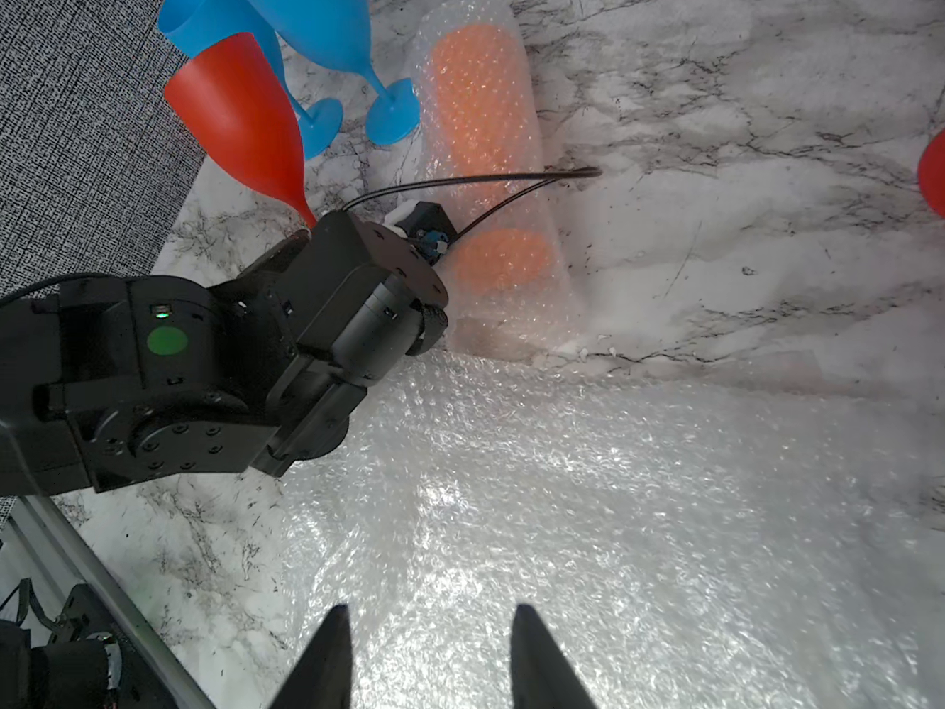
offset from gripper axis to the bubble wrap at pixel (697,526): 148 millimeters to the right, 108 millimeters down
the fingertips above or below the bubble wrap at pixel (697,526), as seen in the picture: below
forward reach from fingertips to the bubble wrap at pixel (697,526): 140 millimeters
